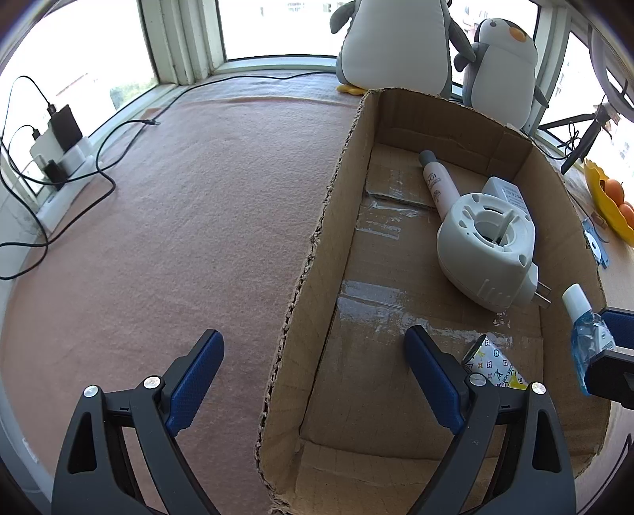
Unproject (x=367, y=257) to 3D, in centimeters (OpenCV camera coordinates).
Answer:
(3.4, -0.4, 14.6)

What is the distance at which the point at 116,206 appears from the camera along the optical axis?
18.6cm

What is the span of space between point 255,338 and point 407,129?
0.216 meters

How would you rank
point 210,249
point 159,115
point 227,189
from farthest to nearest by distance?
point 159,115 > point 227,189 > point 210,249

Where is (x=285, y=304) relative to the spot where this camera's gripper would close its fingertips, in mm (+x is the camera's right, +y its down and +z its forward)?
(-15, -12, 6)

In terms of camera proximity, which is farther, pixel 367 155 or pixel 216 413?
pixel 367 155

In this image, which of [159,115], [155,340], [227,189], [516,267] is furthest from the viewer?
[159,115]

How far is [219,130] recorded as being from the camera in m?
0.242

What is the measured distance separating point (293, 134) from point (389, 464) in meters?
0.277

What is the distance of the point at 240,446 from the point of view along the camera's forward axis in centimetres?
9.5

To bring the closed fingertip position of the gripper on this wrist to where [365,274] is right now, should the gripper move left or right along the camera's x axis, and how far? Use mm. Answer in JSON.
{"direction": "right", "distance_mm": 31}

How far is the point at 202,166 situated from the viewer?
8.07 inches

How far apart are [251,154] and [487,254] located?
0.680 ft

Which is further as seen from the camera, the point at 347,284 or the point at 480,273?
the point at 347,284

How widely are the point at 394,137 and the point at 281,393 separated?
0.750 ft

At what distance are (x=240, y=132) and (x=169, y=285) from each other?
18.5 cm

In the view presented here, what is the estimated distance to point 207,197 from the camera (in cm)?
18.2

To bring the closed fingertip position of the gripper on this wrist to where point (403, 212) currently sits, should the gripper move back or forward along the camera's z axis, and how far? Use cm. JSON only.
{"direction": "forward", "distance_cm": 3.4}

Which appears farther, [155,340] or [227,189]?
[227,189]

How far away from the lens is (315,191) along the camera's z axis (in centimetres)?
18.2

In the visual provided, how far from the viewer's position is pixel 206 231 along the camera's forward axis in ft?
0.539

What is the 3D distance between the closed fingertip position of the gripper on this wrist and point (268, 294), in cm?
3.1

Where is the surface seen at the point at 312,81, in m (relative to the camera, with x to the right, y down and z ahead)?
(0.002, -0.311, 0.332)

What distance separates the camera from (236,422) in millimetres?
102

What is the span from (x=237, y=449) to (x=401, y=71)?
1.391 feet

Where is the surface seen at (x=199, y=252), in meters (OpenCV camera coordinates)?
(-0.077, -0.007, 0.155)

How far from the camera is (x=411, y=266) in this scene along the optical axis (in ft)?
0.465
